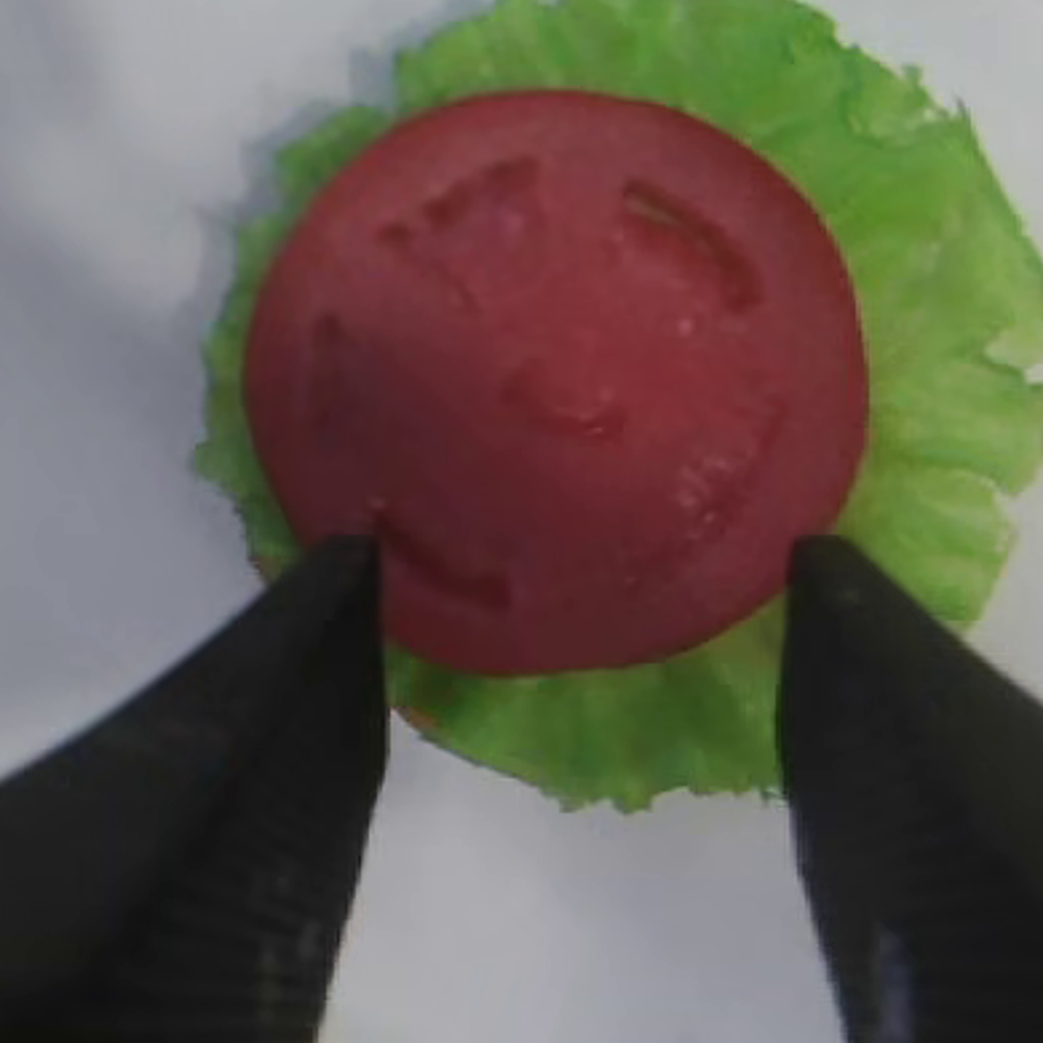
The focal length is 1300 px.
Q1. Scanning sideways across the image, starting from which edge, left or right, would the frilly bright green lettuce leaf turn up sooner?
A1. right

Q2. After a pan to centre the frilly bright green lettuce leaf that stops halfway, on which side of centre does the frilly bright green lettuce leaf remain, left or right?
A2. right

